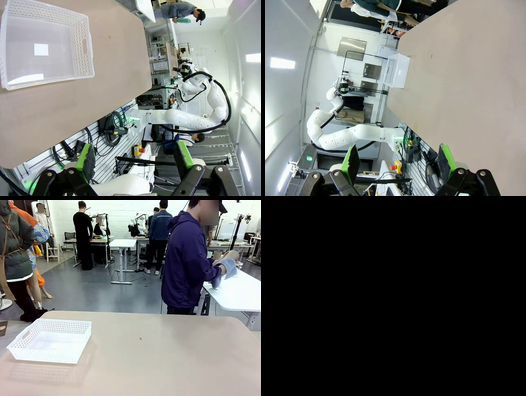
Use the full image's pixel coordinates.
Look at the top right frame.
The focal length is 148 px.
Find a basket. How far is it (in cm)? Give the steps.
Pixel: (396, 70)
Edge pixels: (393, 87), (400, 54)
Size in pixels = √((400 - 393)² + (87 - 54)²) = 34 px
Real size ≈ 19.8 cm
Distance from the camera = focal length · real size / size in pixels = 148 · 19.8 / 34 = 86.2 cm
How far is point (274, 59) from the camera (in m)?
1.657
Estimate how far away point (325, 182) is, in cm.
8.7
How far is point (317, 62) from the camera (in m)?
3.529
